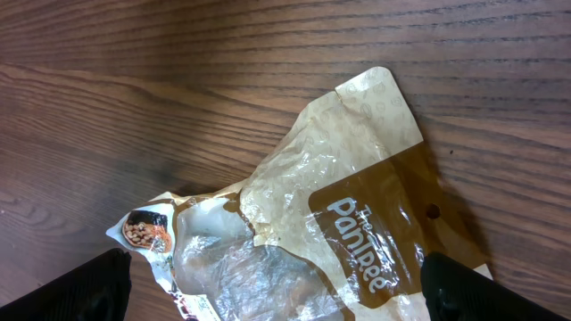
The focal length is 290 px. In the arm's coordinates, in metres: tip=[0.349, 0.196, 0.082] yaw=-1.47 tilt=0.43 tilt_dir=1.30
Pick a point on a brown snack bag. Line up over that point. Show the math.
Brown snack bag: pixel (304, 245)
Going straight down, the gripper lands at: (328, 200)
Error right in the image: about -0.011 m
Error up in the image: about -0.029 m
Image right, in the arm's axes = (cos(yaw), sin(yaw)) = (cos(-1.47), sin(-1.47)) = (0.101, -0.995)
Image up, in the arm's axes = (-sin(yaw), cos(yaw)) = (0.995, 0.101)
Move = error right * image right + error up * image up = -0.011 * (0.101, -0.995) + (-0.029) * (0.995, 0.101) = (-0.030, 0.008) m
Target = tip + move = (0.349, 0.196) + (-0.030, 0.008) = (0.319, 0.204) m
Length of the move = sqrt((-0.030)^2 + 0.008^2) = 0.031 m
Lined up already (within 0.02 m)? 0.031 >= 0.02, so no
